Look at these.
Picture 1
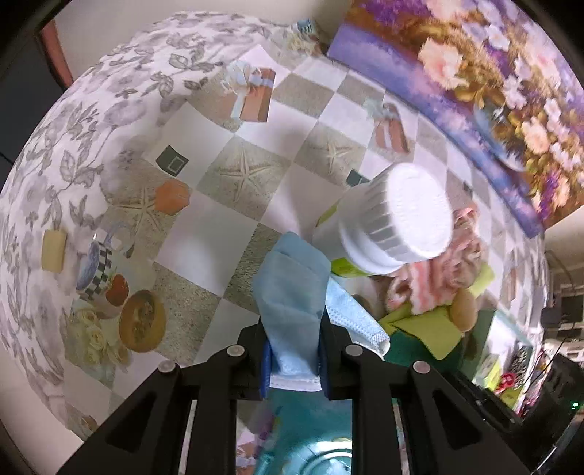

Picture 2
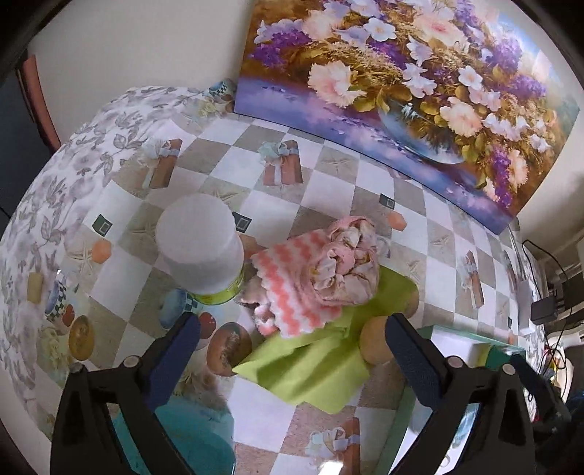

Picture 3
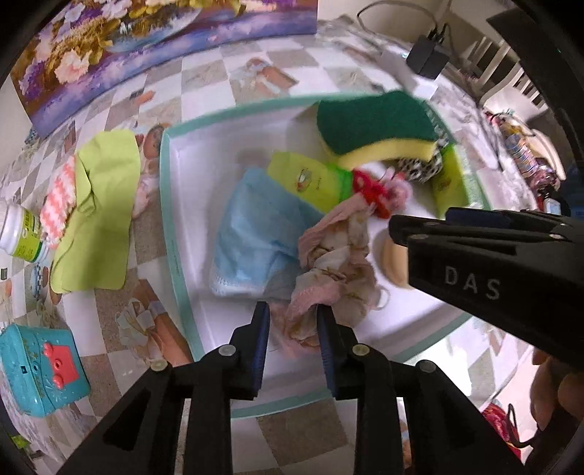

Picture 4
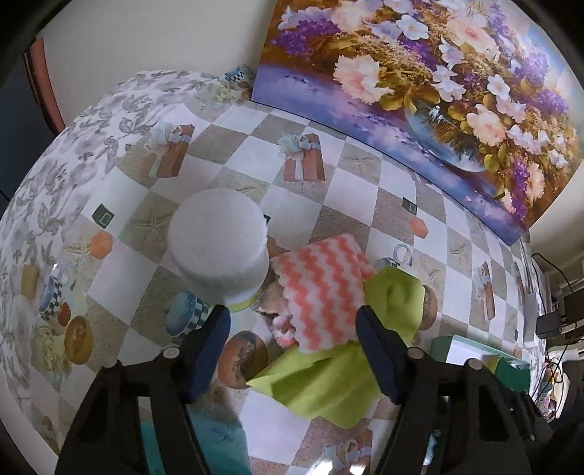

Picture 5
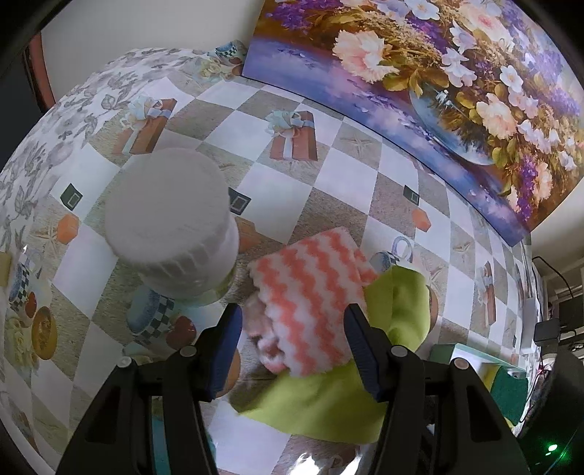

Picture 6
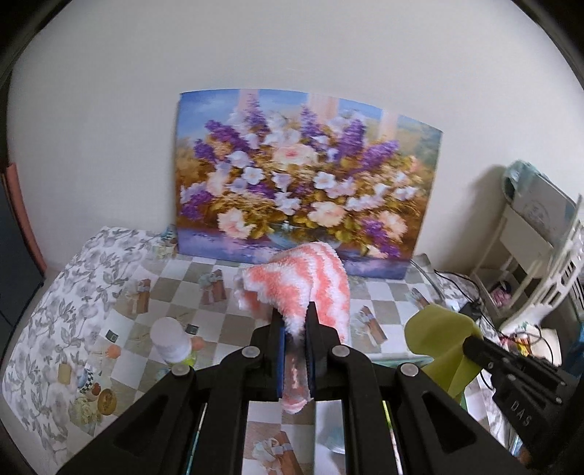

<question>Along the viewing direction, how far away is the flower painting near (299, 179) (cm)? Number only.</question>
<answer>45</answer>
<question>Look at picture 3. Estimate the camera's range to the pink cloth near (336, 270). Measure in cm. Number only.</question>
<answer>12</answer>
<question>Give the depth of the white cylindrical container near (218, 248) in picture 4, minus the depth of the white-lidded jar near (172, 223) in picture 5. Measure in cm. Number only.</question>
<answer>3</answer>
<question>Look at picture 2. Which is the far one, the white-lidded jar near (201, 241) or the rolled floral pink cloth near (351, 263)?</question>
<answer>rolled floral pink cloth</answer>
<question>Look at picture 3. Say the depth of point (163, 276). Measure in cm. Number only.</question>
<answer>16</answer>
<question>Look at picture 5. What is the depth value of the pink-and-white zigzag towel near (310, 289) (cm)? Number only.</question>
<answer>14</answer>
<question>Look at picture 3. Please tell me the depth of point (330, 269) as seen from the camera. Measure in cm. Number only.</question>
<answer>12</answer>
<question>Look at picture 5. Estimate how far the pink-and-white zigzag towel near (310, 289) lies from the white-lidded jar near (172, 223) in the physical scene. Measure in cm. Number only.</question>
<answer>10</answer>
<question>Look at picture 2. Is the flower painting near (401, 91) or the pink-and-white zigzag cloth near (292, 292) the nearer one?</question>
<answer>pink-and-white zigzag cloth</answer>
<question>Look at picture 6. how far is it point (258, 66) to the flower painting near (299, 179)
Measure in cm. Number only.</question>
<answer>28</answer>
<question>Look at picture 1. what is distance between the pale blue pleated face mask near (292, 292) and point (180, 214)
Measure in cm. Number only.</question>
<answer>13</answer>
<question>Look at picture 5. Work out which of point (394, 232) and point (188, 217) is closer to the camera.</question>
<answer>point (188, 217)</answer>
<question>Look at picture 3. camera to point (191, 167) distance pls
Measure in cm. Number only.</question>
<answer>18</answer>
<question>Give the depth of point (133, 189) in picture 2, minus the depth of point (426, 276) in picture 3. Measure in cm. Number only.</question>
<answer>16</answer>
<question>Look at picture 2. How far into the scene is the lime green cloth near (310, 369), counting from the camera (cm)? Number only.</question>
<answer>18</answer>
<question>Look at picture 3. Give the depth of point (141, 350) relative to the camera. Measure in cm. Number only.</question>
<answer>14</answer>
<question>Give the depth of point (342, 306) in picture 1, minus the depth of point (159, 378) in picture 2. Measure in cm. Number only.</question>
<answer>6</answer>
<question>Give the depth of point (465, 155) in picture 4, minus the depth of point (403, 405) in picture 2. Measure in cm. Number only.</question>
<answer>7</answer>
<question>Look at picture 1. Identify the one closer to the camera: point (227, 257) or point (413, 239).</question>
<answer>point (413, 239)</answer>
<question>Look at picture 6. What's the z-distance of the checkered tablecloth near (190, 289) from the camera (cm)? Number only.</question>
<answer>45</answer>
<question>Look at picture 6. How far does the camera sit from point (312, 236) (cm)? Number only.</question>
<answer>50</answer>
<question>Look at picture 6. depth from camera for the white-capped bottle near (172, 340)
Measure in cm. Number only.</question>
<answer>26</answer>
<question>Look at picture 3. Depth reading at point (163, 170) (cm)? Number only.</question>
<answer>15</answer>
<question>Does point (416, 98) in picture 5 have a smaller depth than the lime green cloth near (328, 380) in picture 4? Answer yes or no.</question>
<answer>No</answer>
